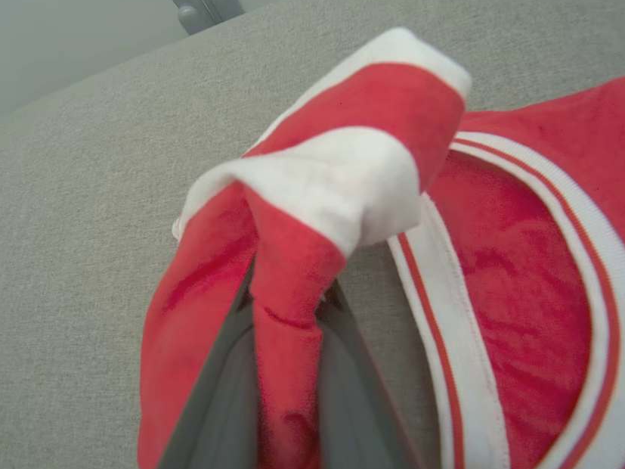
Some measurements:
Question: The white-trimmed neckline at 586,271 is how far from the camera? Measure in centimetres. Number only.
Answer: 14.4

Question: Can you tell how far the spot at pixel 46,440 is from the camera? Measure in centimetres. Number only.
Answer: 20.0

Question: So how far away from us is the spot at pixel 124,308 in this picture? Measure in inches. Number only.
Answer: 8.5

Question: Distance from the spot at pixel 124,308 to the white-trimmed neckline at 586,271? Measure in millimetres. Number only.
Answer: 227

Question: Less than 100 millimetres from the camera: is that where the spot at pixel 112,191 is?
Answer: no

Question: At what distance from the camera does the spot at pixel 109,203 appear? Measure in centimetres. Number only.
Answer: 25.1

